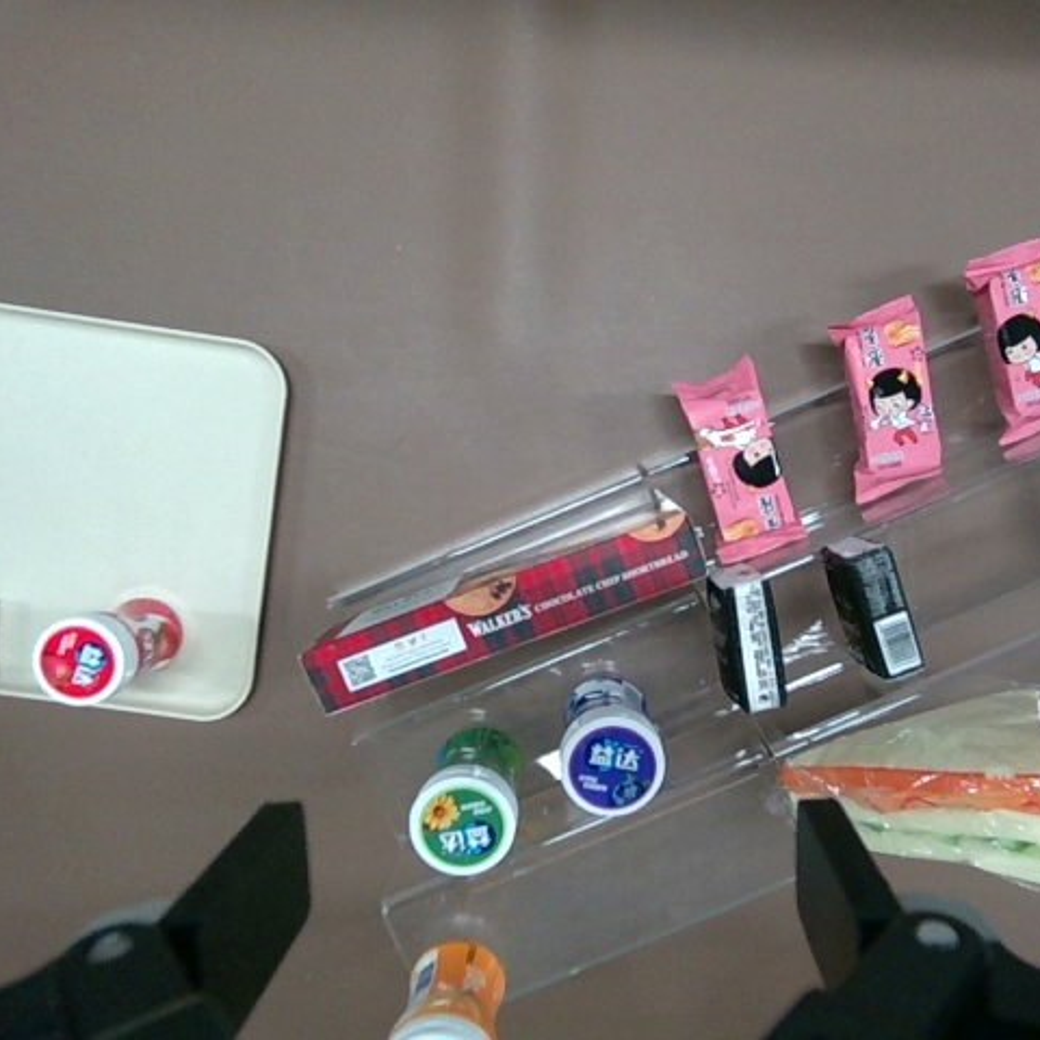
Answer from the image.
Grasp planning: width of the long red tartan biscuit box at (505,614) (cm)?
About 4.3 centimeters.
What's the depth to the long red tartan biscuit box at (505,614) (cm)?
I'd say 48.2 centimeters.
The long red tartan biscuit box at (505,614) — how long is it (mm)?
I'd guess 236 millimeters.
